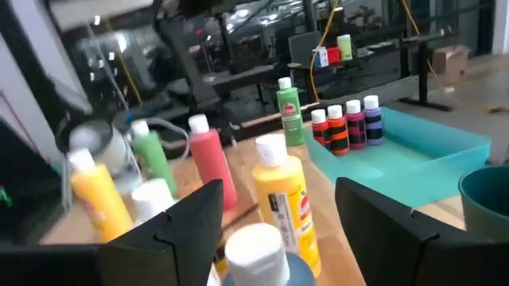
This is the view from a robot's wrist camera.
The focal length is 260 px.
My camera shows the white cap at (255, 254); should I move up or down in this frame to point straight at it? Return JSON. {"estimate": "down"}
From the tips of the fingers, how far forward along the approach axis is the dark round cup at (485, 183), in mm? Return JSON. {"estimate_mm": 98}
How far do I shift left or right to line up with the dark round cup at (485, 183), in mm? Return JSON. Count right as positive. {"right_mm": 183}
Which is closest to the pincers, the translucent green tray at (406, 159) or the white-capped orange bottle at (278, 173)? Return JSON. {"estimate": "white-capped orange bottle"}
